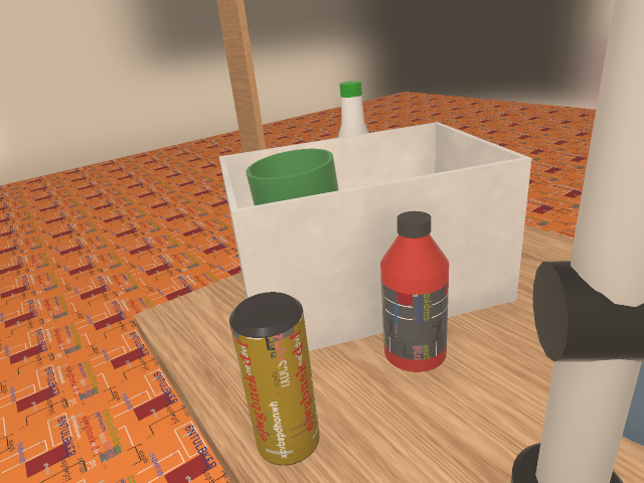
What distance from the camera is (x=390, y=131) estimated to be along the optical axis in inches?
24.50

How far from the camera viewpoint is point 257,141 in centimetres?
270.0

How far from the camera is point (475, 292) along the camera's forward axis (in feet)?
1.700

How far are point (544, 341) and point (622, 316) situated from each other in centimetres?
4.5

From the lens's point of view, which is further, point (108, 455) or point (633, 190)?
point (108, 455)

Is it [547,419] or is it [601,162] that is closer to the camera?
[601,162]

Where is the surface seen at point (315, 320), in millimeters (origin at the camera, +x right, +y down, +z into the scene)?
(-7, 81, 479)

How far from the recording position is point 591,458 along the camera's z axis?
262 mm

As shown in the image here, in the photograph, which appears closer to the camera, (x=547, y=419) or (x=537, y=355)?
(x=547, y=419)

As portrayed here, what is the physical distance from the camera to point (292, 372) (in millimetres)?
331

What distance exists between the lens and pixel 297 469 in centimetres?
36.6

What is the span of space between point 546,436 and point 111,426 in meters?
1.464

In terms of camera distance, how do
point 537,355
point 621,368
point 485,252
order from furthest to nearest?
point 485,252 → point 537,355 → point 621,368

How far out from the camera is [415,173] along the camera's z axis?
0.657 m

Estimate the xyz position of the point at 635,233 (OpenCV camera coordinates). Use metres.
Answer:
(0.135, -0.003, 0.200)

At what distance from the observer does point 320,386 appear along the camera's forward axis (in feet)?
1.459

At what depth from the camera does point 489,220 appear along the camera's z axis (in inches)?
19.02

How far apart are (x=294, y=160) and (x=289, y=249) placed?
0.420 feet

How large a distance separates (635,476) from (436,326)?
17.8 cm

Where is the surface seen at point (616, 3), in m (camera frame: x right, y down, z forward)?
(0.114, -0.092, 0.180)

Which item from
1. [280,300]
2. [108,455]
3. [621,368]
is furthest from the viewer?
[108,455]

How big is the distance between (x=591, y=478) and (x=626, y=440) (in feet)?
0.412

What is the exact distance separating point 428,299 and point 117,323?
181.6 centimetres
